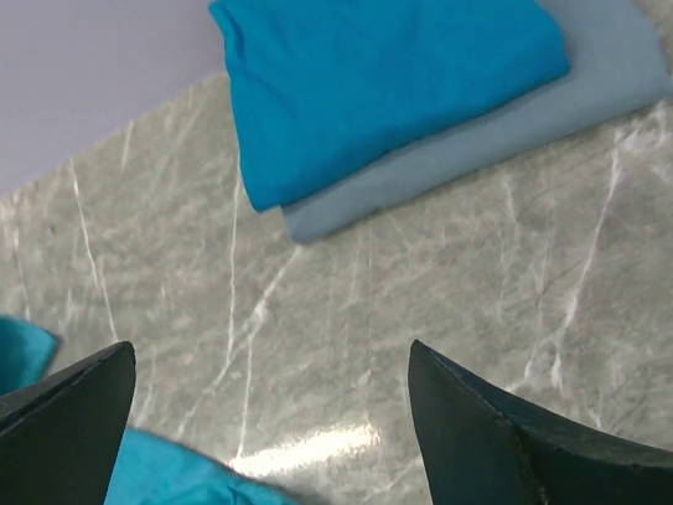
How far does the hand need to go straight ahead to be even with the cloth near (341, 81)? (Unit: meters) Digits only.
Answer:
0.254
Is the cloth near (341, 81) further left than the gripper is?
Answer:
no
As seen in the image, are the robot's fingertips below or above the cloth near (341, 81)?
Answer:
below
